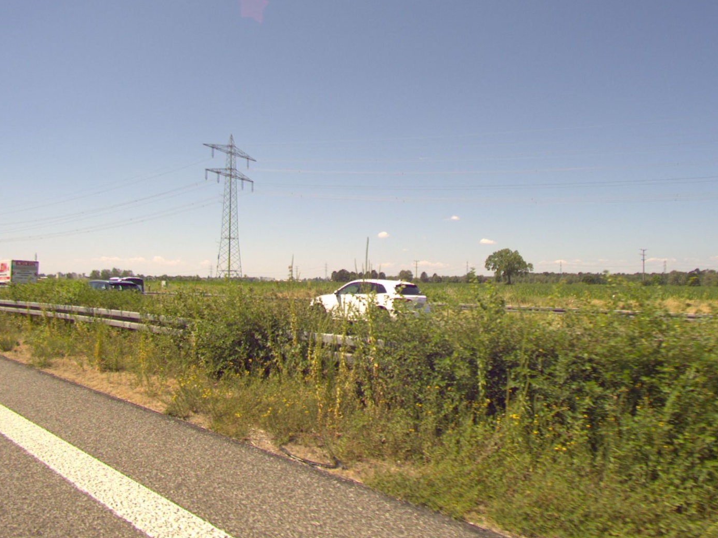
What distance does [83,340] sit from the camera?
34.4 feet

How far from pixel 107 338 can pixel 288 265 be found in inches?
205

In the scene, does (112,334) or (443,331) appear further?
(112,334)

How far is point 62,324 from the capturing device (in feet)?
38.1

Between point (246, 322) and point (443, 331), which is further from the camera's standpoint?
point (246, 322)

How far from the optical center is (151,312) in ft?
29.7

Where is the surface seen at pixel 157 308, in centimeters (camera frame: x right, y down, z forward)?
(-359, 68, 928)

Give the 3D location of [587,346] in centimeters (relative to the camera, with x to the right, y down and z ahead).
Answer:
(177, 58, 399)

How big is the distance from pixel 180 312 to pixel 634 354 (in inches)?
260

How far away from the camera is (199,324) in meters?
7.58

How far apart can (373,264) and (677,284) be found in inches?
103

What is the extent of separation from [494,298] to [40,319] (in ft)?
41.9

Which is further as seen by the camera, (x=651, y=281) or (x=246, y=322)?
(x=246, y=322)

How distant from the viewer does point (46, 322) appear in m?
14.0

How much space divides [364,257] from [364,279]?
0.39 m

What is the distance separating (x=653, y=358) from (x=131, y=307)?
30.0 ft

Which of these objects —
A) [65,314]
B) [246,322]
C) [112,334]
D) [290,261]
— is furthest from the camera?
[65,314]

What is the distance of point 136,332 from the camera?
935 centimetres

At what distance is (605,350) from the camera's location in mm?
3899

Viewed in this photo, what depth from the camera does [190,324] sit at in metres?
7.95

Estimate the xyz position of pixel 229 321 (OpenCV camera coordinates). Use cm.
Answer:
(-177, 70, 711)

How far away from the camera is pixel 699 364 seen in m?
3.57

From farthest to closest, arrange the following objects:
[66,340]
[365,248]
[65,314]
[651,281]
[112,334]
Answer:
1. [65,314]
2. [66,340]
3. [112,334]
4. [365,248]
5. [651,281]
